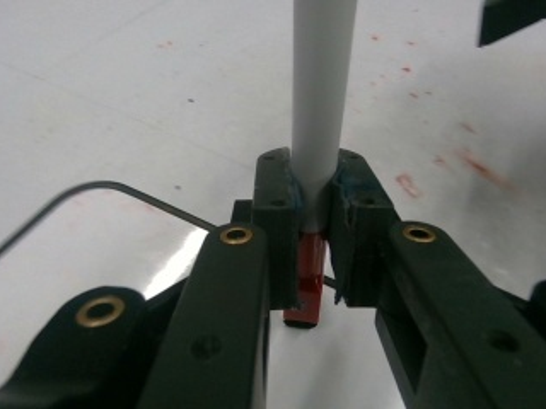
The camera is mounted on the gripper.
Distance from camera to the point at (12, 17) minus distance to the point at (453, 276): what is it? Approx. 6.6 inches.
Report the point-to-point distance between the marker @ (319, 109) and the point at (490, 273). Approx. 4.6 inches.
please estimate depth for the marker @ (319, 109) Approx. 3.1 inches.
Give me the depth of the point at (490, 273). Approx. 5.8 inches.
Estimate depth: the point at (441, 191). Approx. 6.9 inches.
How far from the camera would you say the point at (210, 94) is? Approx. 8.0 inches.
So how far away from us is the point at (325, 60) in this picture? Approx. 2.8 inches.
